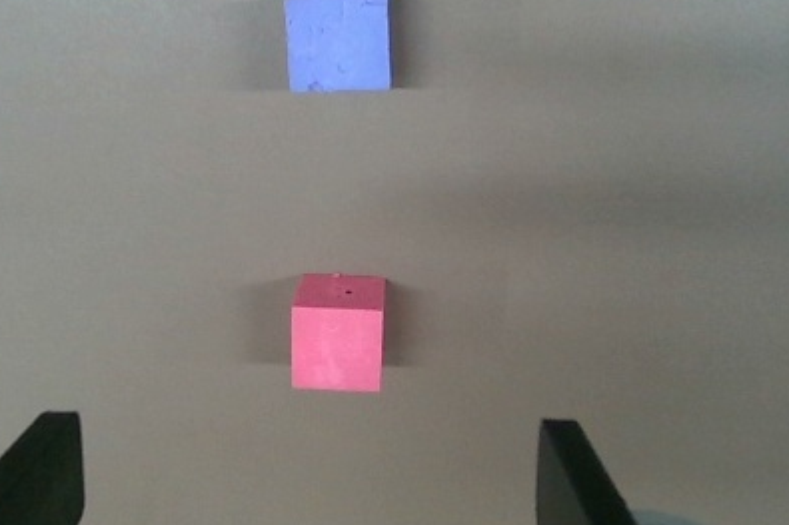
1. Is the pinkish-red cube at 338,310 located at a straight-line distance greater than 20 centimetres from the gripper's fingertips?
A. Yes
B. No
A.
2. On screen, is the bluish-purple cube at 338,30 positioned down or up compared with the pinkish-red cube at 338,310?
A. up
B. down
A.
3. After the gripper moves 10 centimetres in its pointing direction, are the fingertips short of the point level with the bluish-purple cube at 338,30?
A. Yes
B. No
A.
